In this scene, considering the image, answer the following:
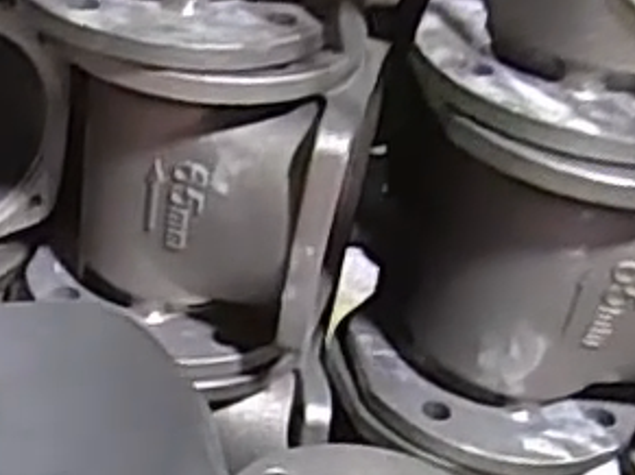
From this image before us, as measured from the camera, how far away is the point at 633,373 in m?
0.735

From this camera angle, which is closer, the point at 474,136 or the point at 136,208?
the point at 474,136

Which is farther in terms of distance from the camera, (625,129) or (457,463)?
(457,463)

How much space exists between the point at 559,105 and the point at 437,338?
16.2 cm

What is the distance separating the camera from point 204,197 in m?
0.700

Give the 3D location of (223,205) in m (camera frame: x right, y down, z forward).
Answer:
(-0.051, -0.017, 0.700)

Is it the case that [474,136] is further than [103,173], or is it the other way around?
[103,173]

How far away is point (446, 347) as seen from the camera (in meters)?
0.736

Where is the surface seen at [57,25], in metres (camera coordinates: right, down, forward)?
(-0.131, -0.108, 0.650)

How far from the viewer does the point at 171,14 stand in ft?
2.139

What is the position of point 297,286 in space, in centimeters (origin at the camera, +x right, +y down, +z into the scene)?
(-1.1, 2.7, 69.6)

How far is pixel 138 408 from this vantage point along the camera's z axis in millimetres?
313

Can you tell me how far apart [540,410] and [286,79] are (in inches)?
9.77

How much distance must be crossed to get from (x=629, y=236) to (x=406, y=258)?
175 millimetres

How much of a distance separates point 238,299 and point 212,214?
2.29 inches

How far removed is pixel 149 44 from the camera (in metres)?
0.641

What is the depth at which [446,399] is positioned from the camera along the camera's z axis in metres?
0.755

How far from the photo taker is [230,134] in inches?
27.09

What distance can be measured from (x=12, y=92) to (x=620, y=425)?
1.430 ft

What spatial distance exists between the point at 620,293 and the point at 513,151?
0.374 ft

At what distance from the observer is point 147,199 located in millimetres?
709
